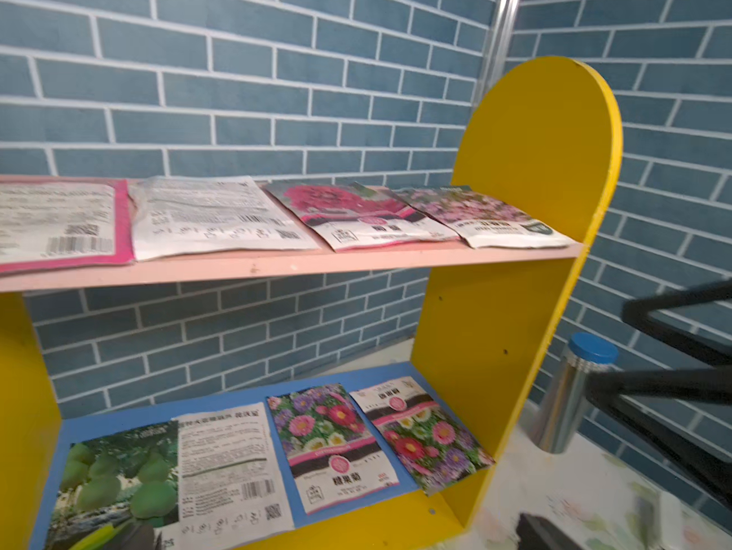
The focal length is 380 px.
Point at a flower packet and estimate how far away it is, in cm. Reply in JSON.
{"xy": [341, 465], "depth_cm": 43.5}
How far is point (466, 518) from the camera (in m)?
0.529
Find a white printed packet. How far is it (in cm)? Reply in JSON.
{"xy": [194, 213], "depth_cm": 26.7}
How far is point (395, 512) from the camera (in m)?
0.544
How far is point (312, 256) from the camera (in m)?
0.253
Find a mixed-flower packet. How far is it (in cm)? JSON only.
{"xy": [491, 223], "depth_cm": 33.0}
